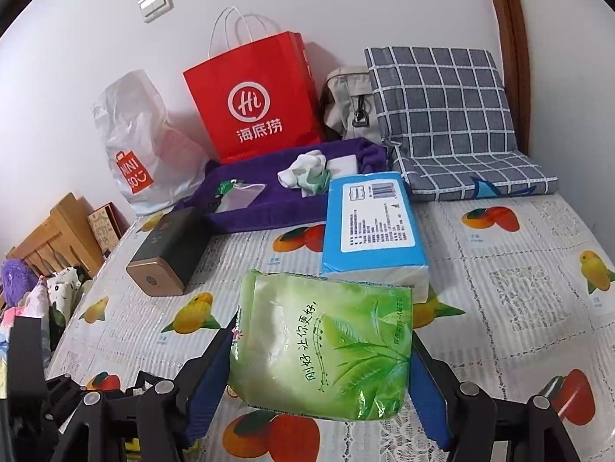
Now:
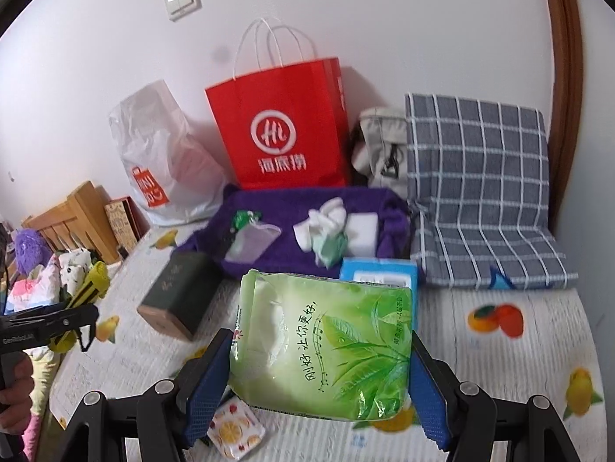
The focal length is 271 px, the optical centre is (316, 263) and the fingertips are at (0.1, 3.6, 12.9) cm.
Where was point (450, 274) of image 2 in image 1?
[435, 185]
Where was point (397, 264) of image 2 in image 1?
[382, 174]
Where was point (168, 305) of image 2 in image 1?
[159, 253]
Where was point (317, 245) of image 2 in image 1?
[302, 179]
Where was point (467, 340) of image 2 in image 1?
[467, 237]
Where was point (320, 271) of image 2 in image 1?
[308, 206]
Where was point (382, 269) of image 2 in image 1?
[368, 179]
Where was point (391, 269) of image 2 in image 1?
[377, 178]
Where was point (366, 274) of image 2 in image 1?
[354, 184]
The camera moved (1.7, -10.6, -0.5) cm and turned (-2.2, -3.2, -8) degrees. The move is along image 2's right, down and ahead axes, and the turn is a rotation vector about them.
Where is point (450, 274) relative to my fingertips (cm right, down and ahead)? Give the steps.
In image 1: (435, 185)
Lens distortion: too large to triangulate
Estimated depth ≈ 31.6 cm
Right of the camera ≈ 17.1 cm
Down from the camera ≈ 1.5 cm
Offset = (right, down, depth) − fingertips = (17.1, 1.5, 31.6) − (0.1, 3.6, 12.9) = (17.0, -2.1, 18.7) cm
Would closing now pinch that exact spot? no
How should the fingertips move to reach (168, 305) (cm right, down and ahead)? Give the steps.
In image 1: (159, 253)
Lens distortion: too large to triangulate
Estimated depth ≈ 31.1 cm
Right of the camera ≈ -19.3 cm
Down from the camera ≈ 5.5 cm
Offset = (right, down, depth) − fingertips = (-19.3, 5.5, 31.1) − (0.1, 3.6, 12.9) = (-19.4, 1.9, 18.2) cm
Would closing now pinch that exact spot? no
